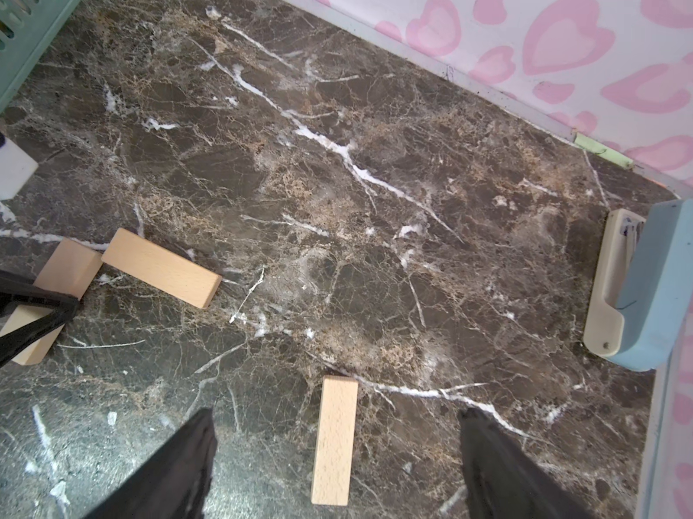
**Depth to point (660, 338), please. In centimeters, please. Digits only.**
26

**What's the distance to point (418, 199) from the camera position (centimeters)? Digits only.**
30

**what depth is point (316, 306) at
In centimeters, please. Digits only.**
27

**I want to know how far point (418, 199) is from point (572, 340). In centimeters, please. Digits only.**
20

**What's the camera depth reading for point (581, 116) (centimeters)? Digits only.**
35

